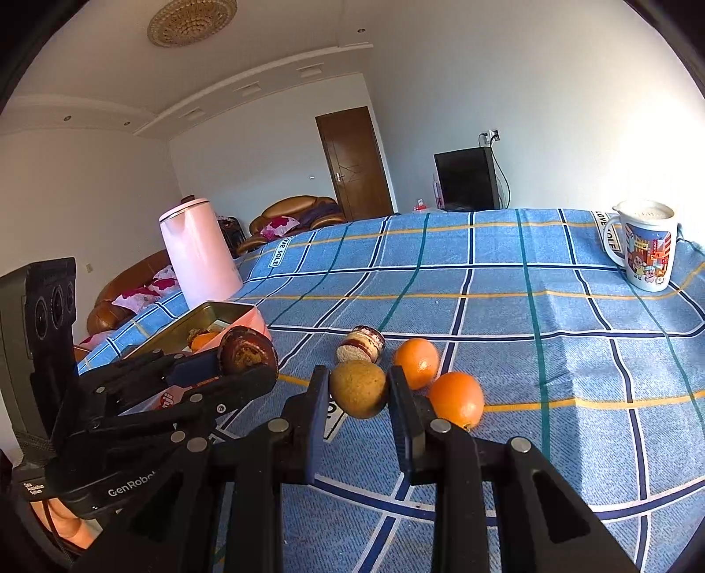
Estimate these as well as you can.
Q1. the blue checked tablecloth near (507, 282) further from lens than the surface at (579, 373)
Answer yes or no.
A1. yes

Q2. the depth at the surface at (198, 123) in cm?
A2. 320.4

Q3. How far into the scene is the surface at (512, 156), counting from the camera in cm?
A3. 120.7

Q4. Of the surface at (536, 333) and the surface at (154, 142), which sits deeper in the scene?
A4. surface at (154, 142)

